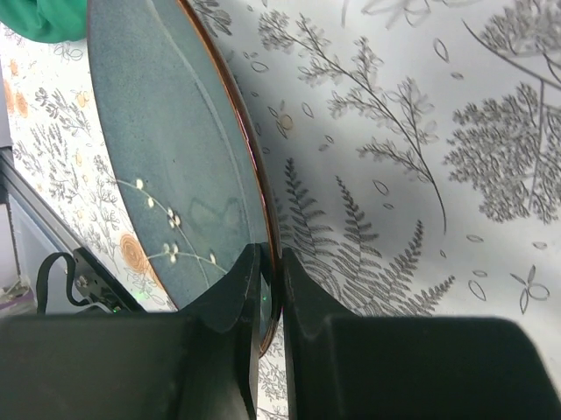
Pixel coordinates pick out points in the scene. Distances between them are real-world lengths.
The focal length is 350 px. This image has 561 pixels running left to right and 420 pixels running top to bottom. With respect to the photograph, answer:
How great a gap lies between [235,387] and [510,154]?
124mm

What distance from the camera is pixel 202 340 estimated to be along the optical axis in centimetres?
4.2

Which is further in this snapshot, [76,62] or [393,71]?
[76,62]

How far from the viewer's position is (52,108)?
13.04 inches

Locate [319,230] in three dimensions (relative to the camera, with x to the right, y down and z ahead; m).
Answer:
(0.025, 0.009, 0.185)

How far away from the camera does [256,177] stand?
12.2 cm

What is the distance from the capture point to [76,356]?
3.1cm

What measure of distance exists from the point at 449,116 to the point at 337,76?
0.051 m

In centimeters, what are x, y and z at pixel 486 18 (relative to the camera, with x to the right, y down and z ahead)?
(7.3, -6.7, 11.7)

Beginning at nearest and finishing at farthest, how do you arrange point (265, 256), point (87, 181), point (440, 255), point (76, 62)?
point (265, 256) < point (440, 255) < point (76, 62) < point (87, 181)

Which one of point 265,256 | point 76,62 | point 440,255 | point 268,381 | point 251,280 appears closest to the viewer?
point 251,280

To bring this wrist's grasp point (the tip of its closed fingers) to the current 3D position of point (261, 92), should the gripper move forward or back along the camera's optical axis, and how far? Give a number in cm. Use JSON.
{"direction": "forward", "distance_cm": 3.1}

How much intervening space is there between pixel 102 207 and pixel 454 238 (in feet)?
1.003

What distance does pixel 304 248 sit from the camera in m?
0.195

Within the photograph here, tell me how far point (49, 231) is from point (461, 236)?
0.478 meters

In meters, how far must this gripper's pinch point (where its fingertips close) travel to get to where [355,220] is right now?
0.049

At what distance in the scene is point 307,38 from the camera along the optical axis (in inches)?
6.17

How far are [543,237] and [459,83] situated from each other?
6.5cm

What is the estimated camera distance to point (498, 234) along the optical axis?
0.134m

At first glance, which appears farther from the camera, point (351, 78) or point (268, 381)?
point (268, 381)

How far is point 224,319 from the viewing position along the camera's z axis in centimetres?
7.3

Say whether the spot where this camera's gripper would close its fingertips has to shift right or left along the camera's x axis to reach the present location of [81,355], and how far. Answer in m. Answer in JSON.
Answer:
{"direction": "left", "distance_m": 0.016}

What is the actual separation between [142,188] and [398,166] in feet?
0.575

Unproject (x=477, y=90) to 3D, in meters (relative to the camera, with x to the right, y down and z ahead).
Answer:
(0.074, -0.045, 0.124)

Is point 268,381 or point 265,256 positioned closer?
point 265,256

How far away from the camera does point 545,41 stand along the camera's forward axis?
0.110 metres

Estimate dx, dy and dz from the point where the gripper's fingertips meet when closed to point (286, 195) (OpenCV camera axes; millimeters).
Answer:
(8, -28, 42)
